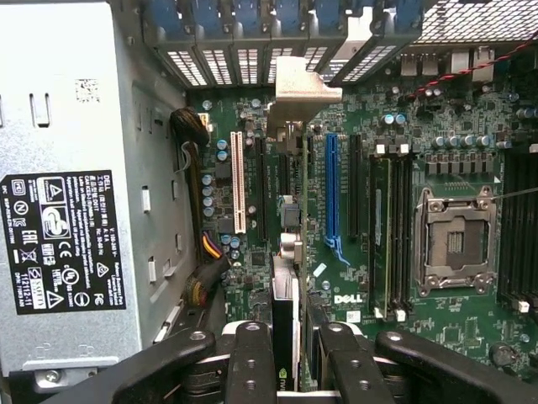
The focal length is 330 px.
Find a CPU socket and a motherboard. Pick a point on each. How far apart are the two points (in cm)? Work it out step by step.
CPU socket: at (455, 227), depth: about 30.0 cm
Motherboard: at (419, 247), depth: about 30.2 cm
Difference in the image plane: about 3.7 cm
Depth difference = 30.2 - 30.0 = 0.2 cm
Total distance = sqrt(difference in the image plane^2 + depth difference^2) = sqrt(3.7^2 + 0.2^2) = 3.7 cm
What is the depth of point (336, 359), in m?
0.092
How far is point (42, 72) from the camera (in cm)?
13.8
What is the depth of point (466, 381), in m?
0.081
